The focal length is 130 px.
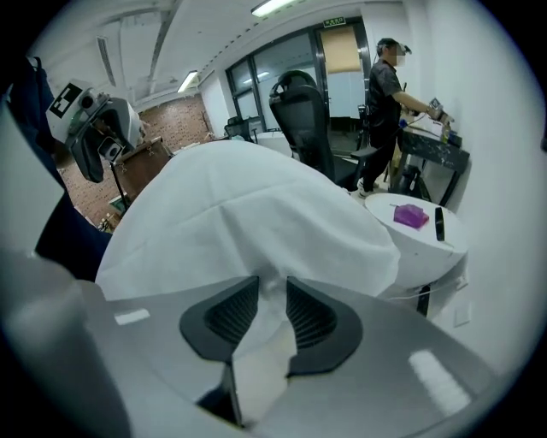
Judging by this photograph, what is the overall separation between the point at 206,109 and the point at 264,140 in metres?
3.152

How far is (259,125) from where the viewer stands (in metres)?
3.089

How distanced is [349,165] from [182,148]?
4666 millimetres

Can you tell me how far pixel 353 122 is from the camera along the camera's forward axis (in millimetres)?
1828

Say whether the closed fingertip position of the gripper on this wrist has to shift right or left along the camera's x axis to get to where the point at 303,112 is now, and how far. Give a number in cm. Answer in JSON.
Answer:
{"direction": "right", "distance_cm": 15.3}

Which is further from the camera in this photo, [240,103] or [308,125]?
[240,103]

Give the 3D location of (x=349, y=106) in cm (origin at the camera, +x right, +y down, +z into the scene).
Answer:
(130.2, -187.9, 166.2)

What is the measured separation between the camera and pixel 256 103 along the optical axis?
2644mm

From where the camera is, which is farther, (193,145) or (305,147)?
(193,145)

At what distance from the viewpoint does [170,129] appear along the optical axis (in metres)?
2.901

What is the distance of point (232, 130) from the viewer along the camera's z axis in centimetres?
231.0

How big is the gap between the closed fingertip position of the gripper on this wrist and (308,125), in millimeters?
724

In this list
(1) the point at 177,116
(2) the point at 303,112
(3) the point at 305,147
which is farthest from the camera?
(1) the point at 177,116

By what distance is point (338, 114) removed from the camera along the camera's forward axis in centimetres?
187.6

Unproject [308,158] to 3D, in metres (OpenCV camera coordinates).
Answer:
(0.215, -0.354, 0.768)

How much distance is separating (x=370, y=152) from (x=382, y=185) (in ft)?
3.955

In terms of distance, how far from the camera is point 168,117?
2.715m

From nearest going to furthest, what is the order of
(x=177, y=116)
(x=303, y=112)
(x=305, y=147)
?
(x=303, y=112) < (x=305, y=147) < (x=177, y=116)

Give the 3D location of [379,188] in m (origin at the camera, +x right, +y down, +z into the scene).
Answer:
(1.383, -0.338, 1.397)

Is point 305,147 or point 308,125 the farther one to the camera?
point 305,147

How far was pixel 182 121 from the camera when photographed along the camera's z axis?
3.063 m

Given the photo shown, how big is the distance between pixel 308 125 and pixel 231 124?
7.900 ft

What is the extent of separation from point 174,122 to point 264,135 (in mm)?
3103

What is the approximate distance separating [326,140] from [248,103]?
355.4 cm

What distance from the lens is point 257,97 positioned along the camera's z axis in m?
2.533

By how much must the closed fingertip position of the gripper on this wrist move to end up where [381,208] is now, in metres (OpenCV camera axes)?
(0.610, -0.087, 0.495)
